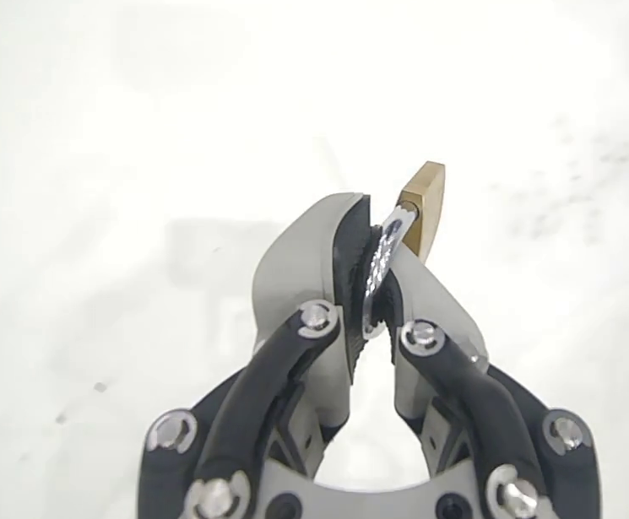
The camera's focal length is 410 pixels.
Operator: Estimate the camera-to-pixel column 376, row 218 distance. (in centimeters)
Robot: About 23.2 cm
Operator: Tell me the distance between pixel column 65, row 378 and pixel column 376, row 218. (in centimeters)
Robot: About 17.8 cm
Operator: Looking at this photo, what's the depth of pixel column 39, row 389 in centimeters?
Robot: About 21.5 cm
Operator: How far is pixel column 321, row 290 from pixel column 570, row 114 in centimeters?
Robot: About 24.8 cm
